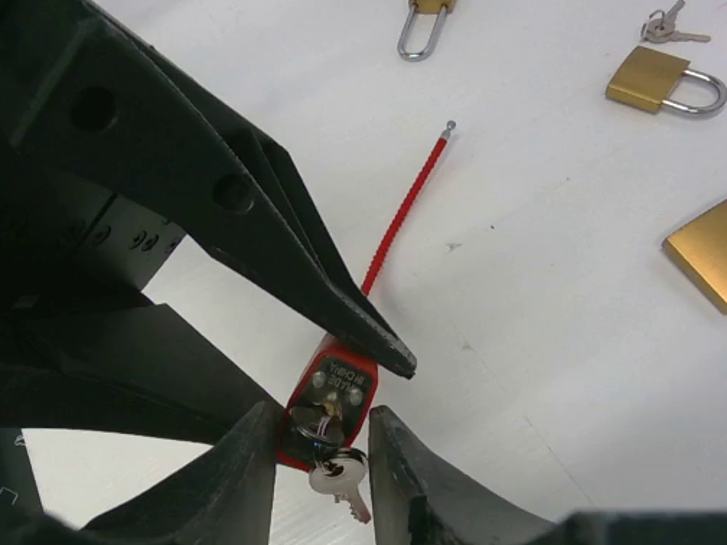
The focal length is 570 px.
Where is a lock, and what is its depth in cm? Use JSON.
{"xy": [648, 75], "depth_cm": 31.6}
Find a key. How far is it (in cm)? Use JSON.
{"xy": [338, 475], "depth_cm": 14.6}
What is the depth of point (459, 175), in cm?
33.1
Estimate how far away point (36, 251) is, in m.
0.118
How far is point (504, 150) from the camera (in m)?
0.330
